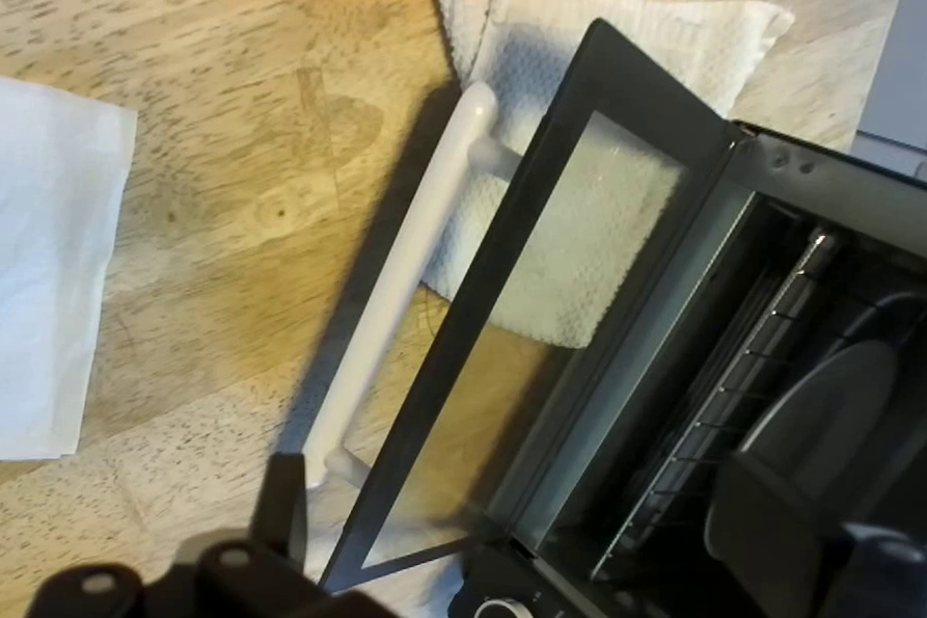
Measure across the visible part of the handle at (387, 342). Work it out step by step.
Actual size: about 18.5 cm
Endpoints: (321, 483), (495, 115)
Size in pixels = sqrt((495 - 321)^2 + (483 - 115)^2) = 407 px
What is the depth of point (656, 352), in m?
0.44
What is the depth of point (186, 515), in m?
0.38
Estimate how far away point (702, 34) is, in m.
0.38
